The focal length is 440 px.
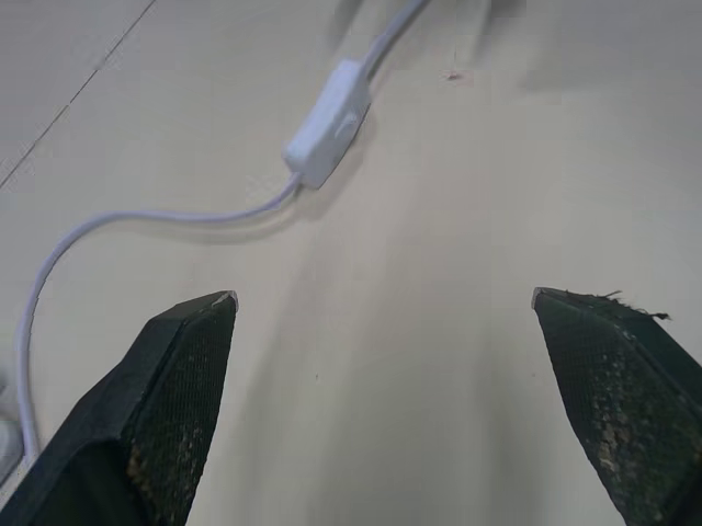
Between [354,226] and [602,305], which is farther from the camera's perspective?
[354,226]

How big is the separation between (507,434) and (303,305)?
0.089m

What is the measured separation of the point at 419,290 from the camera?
0.550 ft

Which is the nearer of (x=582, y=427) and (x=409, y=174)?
(x=582, y=427)

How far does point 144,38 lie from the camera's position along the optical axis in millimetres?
300

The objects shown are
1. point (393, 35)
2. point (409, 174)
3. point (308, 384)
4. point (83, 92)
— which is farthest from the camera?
point (83, 92)

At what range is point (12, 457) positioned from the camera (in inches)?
6.93

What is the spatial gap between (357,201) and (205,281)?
0.076m

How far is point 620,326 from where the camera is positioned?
0.072 meters

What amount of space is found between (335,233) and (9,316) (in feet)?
0.546

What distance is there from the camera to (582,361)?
81 millimetres

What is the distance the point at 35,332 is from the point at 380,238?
0.550 feet

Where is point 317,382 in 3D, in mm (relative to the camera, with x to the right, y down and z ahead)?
(-12, 44, 161)

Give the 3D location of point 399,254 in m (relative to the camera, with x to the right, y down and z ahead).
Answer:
(0.020, -0.004, 0.177)

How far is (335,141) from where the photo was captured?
0.648 ft

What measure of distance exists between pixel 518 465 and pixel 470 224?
0.090 meters

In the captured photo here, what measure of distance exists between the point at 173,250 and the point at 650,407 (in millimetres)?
192

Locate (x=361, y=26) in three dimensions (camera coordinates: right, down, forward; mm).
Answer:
(6, -137, 246)

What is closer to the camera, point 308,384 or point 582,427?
point 582,427

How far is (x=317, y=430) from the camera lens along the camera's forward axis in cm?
15.2

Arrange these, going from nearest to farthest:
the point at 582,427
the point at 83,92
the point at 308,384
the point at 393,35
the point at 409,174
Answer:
the point at 582,427 < the point at 308,384 < the point at 409,174 < the point at 393,35 < the point at 83,92

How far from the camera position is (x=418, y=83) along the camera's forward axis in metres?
0.216

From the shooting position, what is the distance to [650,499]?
0.063 m
